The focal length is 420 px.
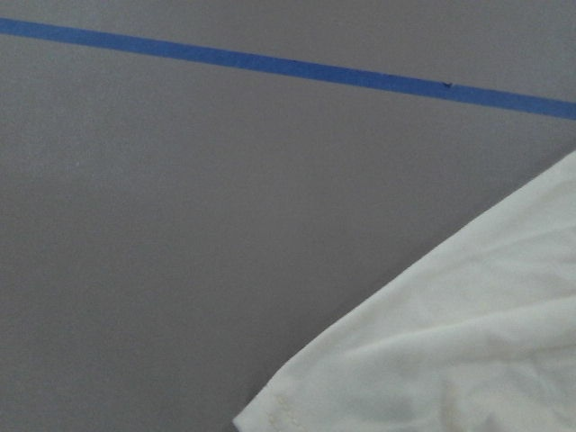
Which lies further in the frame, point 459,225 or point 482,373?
point 459,225

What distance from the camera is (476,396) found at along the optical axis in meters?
0.164

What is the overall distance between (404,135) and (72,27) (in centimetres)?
18.6

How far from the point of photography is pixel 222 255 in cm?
18.7

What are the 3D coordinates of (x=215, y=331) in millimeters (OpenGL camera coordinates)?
(-31, -48, -177)

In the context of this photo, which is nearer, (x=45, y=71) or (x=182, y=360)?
(x=182, y=360)

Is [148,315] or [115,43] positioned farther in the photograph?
[115,43]

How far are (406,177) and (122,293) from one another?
139 mm

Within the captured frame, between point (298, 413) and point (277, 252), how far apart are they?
0.217 feet

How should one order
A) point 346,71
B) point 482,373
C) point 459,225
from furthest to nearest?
1. point 346,71
2. point 459,225
3. point 482,373

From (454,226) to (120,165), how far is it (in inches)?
6.25

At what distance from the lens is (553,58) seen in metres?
0.218

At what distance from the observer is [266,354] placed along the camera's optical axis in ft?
0.570

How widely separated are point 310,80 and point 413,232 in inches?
3.65

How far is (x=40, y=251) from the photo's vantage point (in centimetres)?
18.8

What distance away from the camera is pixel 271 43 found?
0.222 metres

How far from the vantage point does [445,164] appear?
0.199m

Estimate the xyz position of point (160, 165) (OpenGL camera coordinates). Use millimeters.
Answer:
(-61, 26, -200)

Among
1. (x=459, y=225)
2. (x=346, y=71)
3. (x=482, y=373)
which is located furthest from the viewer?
(x=346, y=71)

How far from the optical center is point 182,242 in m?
0.189

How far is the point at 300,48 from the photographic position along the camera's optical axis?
0.725 ft

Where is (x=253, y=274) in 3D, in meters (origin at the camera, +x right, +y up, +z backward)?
(-0.015, -0.024, -0.184)

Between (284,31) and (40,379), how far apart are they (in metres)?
0.201
